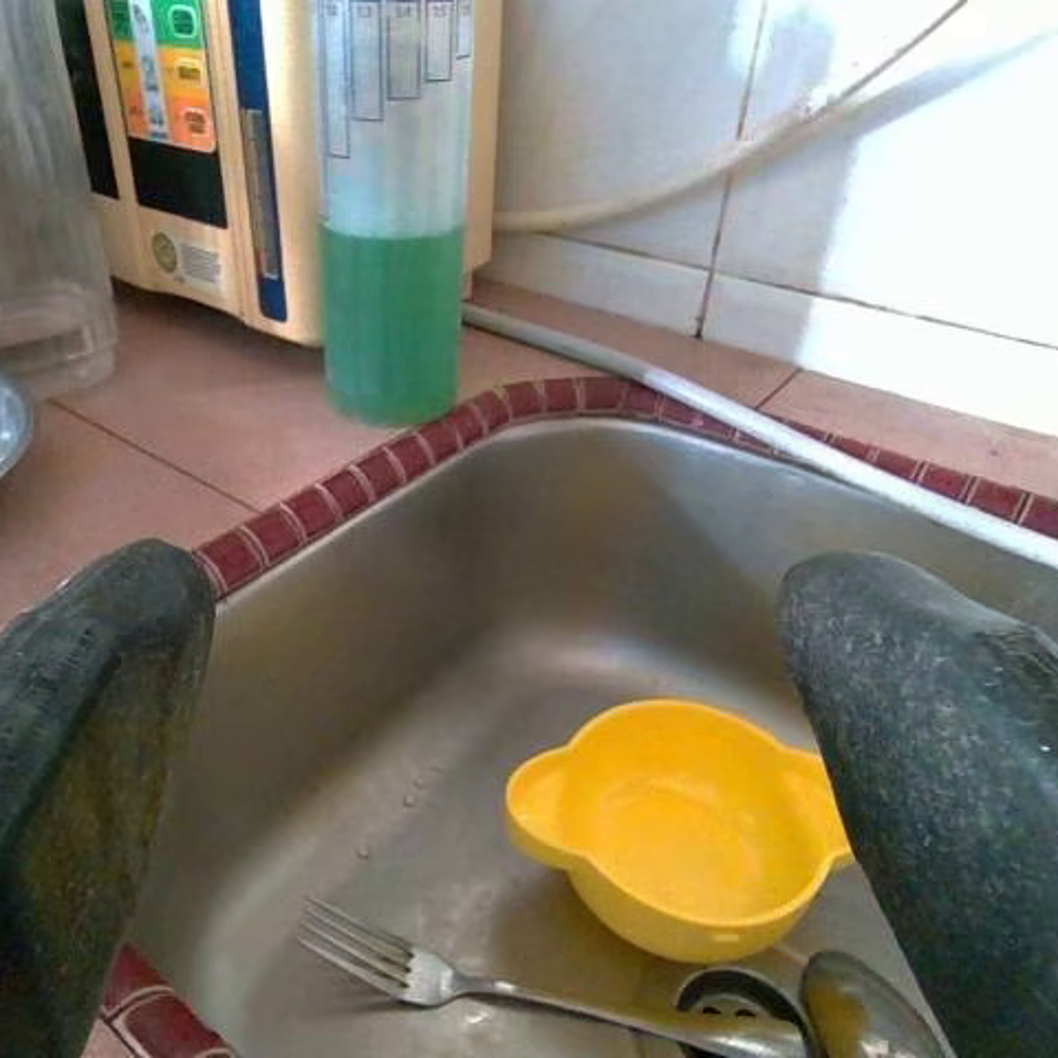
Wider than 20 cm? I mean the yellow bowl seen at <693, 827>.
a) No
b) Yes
a
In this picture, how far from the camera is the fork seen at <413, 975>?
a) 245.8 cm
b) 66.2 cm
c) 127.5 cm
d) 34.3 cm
d
